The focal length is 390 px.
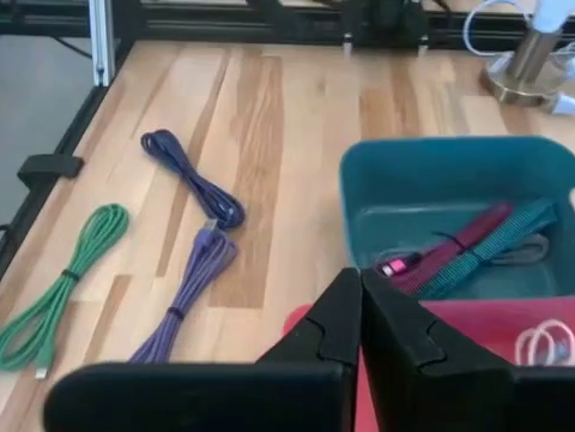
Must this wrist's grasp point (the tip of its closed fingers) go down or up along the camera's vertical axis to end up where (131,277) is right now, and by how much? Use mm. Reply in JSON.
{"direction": "down", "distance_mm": 35}

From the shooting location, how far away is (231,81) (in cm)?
50.9

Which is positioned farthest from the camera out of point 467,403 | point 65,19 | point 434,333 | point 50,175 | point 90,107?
point 65,19

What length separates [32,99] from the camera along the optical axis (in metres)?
0.50

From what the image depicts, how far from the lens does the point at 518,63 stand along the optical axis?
0.45m

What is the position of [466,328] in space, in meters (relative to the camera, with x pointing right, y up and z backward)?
(0.129, -0.081, -0.270)

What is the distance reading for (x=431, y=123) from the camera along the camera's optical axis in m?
0.45

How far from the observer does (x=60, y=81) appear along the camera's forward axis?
52.3 centimetres

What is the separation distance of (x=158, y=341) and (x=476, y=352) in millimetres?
292

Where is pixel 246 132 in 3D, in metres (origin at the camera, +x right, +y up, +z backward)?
(-0.046, 0.095, -0.452)

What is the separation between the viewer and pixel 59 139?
1.497ft

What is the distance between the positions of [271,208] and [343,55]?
274mm

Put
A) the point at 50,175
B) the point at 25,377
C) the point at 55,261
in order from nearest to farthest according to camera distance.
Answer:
the point at 25,377, the point at 55,261, the point at 50,175

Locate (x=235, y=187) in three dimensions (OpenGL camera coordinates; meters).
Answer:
(-0.052, 0.029, -0.404)

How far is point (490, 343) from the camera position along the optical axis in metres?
0.28

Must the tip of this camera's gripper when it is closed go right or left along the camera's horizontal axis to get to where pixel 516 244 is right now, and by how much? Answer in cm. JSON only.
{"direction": "right", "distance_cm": 17.6}

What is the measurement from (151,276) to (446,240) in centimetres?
25.6

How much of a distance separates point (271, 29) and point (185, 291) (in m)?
0.39

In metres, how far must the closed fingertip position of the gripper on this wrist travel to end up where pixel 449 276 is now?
0.22

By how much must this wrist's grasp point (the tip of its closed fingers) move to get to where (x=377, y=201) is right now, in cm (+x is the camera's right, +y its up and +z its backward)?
(6.8, 3.3, -26.7)

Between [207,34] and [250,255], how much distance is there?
0.36 metres

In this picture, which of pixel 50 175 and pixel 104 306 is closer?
pixel 104 306

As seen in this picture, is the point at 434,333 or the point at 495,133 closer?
the point at 434,333

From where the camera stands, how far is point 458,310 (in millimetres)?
255

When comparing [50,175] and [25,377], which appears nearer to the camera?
[25,377]

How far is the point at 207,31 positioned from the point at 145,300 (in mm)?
395

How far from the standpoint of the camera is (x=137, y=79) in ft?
1.70
